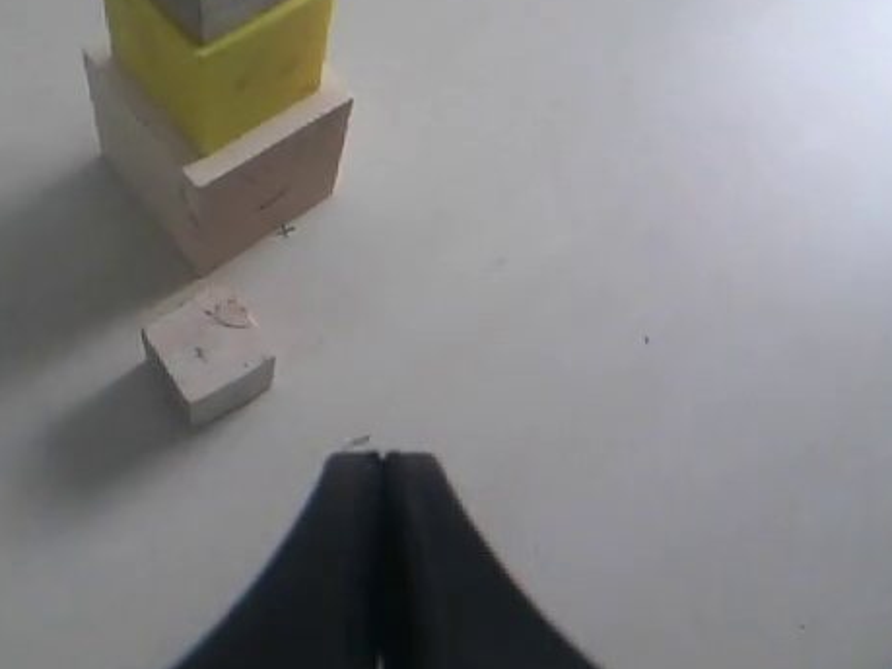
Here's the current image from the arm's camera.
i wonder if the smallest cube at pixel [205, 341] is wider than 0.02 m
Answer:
yep
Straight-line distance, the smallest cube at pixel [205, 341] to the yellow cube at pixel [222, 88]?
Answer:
0.102 m
